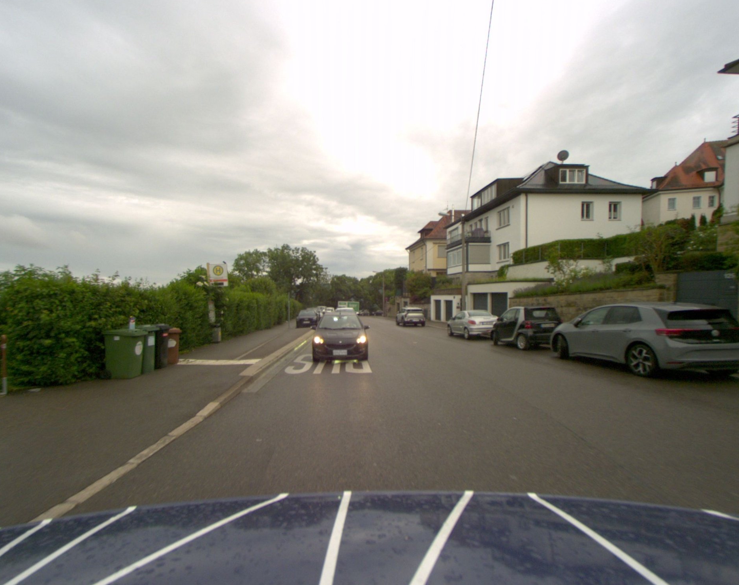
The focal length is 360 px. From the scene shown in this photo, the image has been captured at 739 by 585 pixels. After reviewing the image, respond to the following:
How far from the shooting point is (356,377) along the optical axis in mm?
8390

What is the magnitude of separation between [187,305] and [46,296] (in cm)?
588

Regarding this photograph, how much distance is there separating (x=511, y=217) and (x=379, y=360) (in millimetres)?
26788

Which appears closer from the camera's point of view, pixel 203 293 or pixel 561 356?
pixel 561 356

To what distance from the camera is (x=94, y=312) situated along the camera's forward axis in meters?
6.86

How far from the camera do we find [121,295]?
7902 mm

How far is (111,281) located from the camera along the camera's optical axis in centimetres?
763

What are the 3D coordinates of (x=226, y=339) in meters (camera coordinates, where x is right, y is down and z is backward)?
(-6.75, 2.21, -16.40)

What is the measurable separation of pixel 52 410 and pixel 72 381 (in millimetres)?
1294

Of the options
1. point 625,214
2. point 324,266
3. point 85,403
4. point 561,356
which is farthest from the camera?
point 324,266

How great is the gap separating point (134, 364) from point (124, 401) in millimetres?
1417

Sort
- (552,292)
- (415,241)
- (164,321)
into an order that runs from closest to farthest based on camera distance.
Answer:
(164,321), (552,292), (415,241)

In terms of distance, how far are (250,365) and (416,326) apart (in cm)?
2065

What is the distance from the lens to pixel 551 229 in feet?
105

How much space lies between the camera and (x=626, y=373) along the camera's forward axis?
854 cm

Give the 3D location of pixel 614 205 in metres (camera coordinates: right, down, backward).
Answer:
(21.08, -7.45, -32.96)

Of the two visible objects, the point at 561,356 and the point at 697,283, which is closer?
the point at 561,356

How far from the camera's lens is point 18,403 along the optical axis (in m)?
5.44

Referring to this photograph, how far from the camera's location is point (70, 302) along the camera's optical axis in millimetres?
6333

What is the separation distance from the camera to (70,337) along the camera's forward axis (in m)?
6.15

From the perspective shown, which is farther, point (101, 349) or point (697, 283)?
point (697, 283)

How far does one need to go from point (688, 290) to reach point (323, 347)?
11523 mm

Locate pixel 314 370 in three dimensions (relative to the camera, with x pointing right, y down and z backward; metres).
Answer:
(-1.56, 2.17, -9.85)
